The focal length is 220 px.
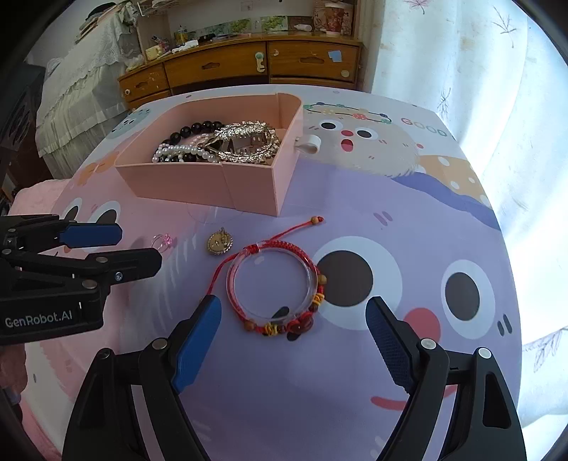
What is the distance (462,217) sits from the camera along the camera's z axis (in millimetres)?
168

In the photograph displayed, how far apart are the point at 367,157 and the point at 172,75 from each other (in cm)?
102.6

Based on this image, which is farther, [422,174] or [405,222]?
[422,174]

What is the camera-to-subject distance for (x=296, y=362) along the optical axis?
11.5 centimetres

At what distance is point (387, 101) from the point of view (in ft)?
0.98

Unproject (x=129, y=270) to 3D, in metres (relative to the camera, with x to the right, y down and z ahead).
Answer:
(-0.094, 0.015, 0.098)

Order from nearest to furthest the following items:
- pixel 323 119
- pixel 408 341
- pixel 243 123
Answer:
1. pixel 408 341
2. pixel 243 123
3. pixel 323 119

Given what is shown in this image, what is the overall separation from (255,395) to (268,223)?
0.397 ft

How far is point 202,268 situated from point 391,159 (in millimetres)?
214

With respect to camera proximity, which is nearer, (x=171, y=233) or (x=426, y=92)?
(x=171, y=233)

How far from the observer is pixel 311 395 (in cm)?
10.4

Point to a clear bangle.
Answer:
(277, 287)

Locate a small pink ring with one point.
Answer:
[163, 241]

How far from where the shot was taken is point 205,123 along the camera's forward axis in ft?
0.75

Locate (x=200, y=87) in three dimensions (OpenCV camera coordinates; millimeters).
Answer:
(-419, -702, 725)

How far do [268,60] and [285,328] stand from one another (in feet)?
2.96

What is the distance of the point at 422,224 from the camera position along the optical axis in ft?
0.54

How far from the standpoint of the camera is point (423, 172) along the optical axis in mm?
199

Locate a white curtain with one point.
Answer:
[461, 53]

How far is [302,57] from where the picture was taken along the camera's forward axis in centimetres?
58.9

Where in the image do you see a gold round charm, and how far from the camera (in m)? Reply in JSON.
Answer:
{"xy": [220, 243], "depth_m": 0.151}

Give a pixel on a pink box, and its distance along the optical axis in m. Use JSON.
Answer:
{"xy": [199, 184], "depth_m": 0.153}
